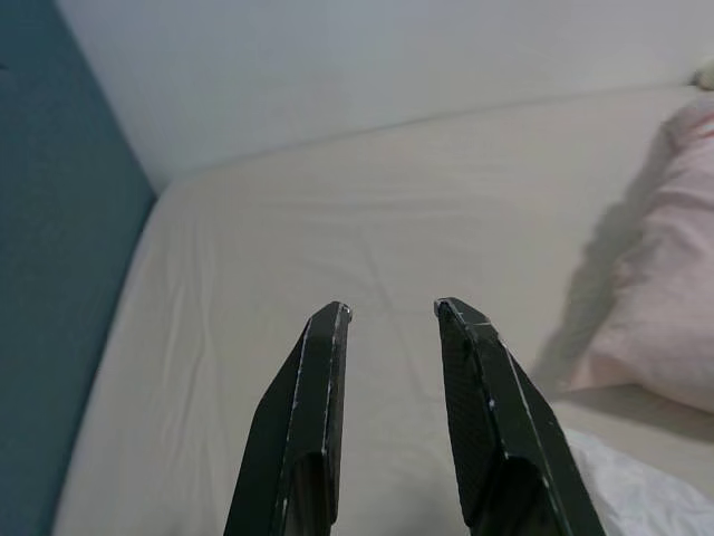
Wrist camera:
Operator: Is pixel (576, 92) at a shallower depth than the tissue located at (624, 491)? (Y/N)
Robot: N
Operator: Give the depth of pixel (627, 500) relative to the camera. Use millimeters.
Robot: 371 mm
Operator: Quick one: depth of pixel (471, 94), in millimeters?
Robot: 877 mm
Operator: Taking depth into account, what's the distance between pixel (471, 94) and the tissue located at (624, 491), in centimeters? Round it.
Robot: 72 cm
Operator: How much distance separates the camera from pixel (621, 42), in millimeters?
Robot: 847 mm
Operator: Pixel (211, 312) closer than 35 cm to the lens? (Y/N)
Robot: N
